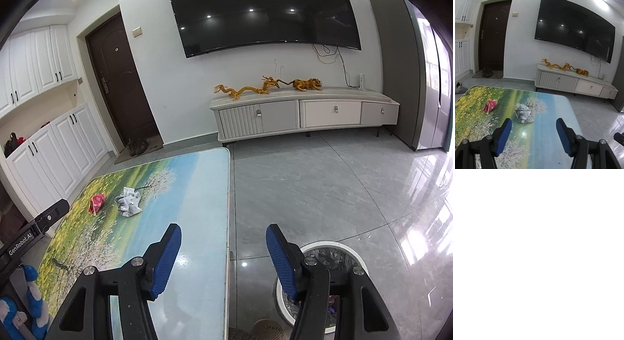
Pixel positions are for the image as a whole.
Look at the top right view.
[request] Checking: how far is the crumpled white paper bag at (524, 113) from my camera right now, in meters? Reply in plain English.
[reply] The crumpled white paper bag at (524, 113) lies at roughly 0.296 meters from the camera.
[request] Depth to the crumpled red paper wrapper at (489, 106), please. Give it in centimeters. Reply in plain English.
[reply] In this image, the depth of the crumpled red paper wrapper at (489, 106) is roughly 31.0 centimeters.
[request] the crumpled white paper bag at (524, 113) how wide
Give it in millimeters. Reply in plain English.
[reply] Measured across, the crumpled white paper bag at (524, 113) comes to 53 millimeters.
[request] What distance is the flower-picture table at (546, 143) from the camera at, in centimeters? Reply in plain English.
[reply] From where the picture was taken, the flower-picture table at (546, 143) is about 24.5 centimeters away.
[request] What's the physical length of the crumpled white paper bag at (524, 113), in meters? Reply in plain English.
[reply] The overall length of the crumpled white paper bag at (524, 113) works out to 0.078 meters.
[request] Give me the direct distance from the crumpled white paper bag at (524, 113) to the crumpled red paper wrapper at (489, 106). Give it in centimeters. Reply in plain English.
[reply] The direct distance between the crumpled white paper bag at (524, 113) and the crumpled red paper wrapper at (489, 106) works out to 13.9 centimeters.
